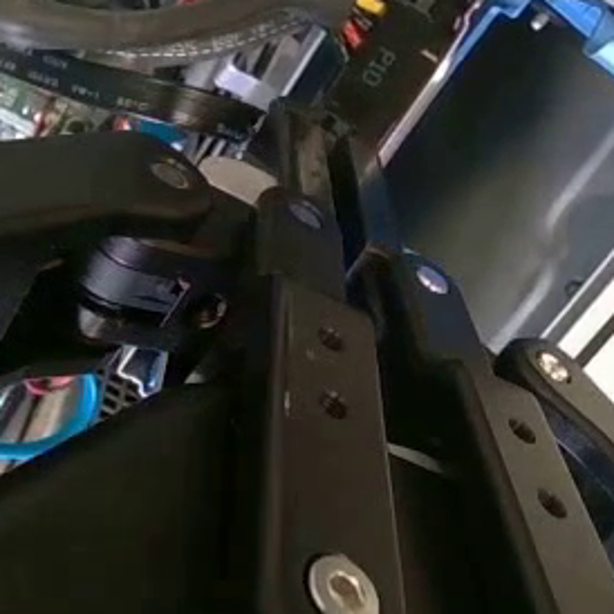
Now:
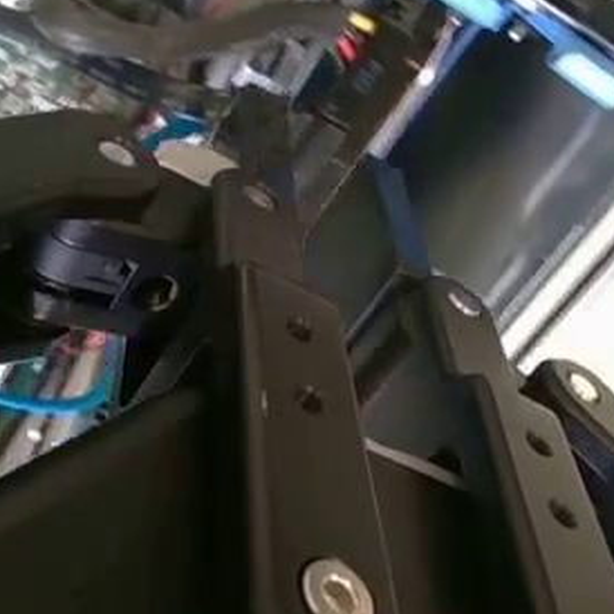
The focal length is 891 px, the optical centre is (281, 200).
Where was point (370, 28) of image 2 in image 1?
[380, 10]
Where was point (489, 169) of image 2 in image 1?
[501, 175]
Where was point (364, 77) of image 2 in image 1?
[373, 68]
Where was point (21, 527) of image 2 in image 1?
on the gripper
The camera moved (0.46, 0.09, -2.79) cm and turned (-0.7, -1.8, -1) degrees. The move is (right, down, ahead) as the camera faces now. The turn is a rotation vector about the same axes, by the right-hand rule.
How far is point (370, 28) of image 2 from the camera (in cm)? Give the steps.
Match in image 1: (380, 10)
Lens distortion: small
Corrected for the turn = (380, 10) rotated by (0.7, 1.8, 1) degrees = (412, 0)
Disparity in x = 412 − 370 = 42 px
Pixels from centre = 412 − 281 = 131 px
Depth = (focal length × move right − pixels from centre × move ahead) / disparity = (891 × 0.46 − 131 × (-2.79)) / 42 = (409.86 − (-365.49)) / 42 = 775.35 / 42 = 18.5 cm
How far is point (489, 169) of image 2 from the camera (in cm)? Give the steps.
Match in image 1: (501, 175)
Lens distortion: small
Corrected for the turn = (501, 175) rotated by (0.7, 1.8, 1) degrees = (532, 168)
Disparity in x = 532 − 489 = 43 px
Pixels from centre = 532 − 281 = 251 px
Depth = (focal length × move right − pixels from centre × move ahead) / disparity = (891 × 0.46 − 251 × (-2.79)) / 43 = (409.86 − (-700.29)) / 43 = 1110.15 / 43 = 25.8 cm
